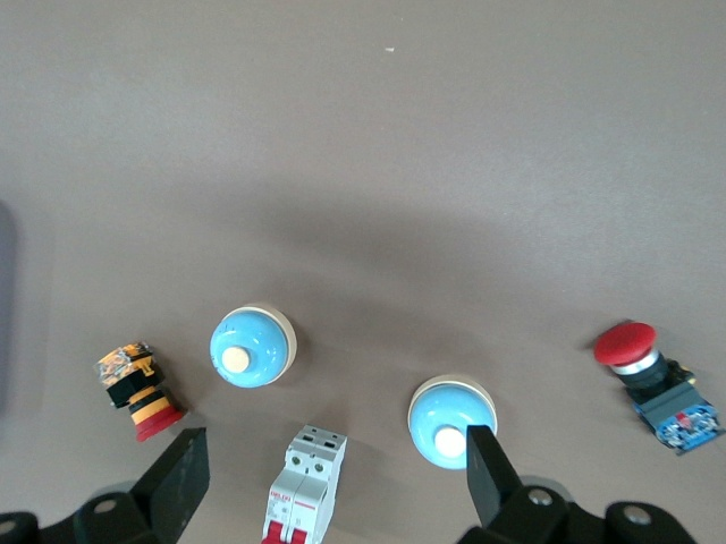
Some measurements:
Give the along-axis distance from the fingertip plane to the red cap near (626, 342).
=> 4.2 inches
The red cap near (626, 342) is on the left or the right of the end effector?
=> Right
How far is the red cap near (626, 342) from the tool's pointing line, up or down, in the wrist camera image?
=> 0.2 inches up
